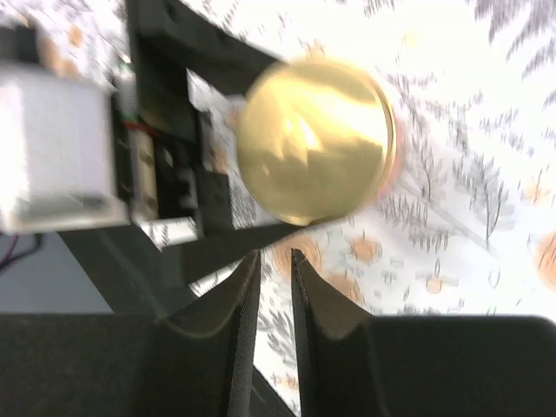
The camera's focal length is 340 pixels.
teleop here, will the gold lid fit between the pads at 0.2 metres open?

yep

